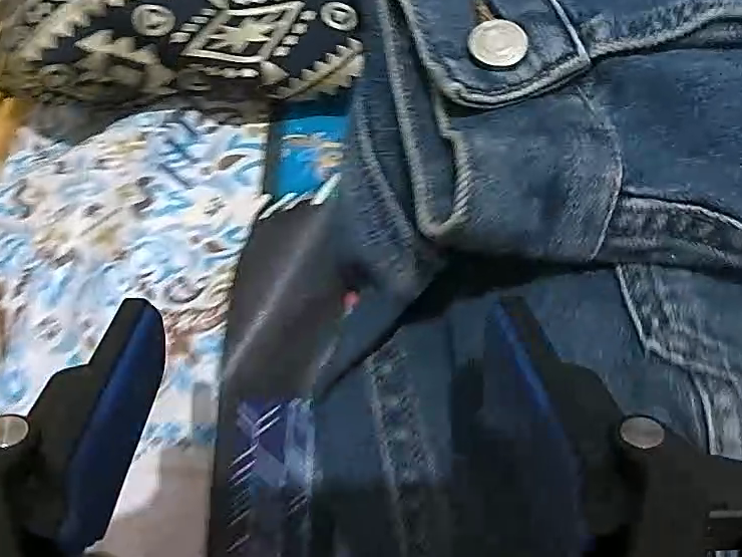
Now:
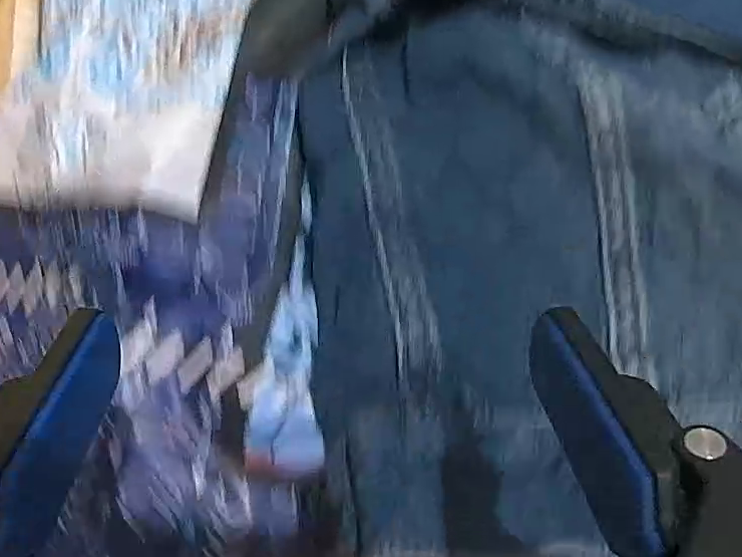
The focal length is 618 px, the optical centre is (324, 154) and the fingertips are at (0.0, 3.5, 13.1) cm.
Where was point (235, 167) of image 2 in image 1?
[243, 520]
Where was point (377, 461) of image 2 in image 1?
out of view
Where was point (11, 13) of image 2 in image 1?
out of view
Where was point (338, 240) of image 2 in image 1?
out of view
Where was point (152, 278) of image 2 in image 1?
out of view
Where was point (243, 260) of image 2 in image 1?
out of view
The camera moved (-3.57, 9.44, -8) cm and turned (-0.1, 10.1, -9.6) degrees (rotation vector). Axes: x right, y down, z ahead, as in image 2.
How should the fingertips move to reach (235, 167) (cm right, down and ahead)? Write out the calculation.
In image 1: (243, 520)
Lens distortion: too large to triangulate
Depth by eye ~ 22.5 cm
Right of the camera = (x - centre x) * depth / focal length = (235 - 324) * 22.5 / 618 = -3.2 cm
Down from the camera = (y - centre y) * depth / focal length = (167 - 154) * 22.5 / 618 = 0.5 cm
Offset = (right, down, depth) - fingertips = (-3.2, 0.5, 22.5) - (0.0, 3.5, 13.1) = (-3.2, -3.0, 9.4) cm
Between the fingers? no
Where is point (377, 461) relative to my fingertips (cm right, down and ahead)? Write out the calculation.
In image 1: out of view, so can't triangulate
Depth by eye ~ 15.7 cm
Right of the camera ~ 1.5 cm
Down from the camera ~ 8.6 cm
Offset = (right, down, depth) - fingertips = (1.5, 8.6, 15.7) - (0.0, 3.5, 13.1) = (1.5, 5.1, 2.6) cm
Between the fingers? no
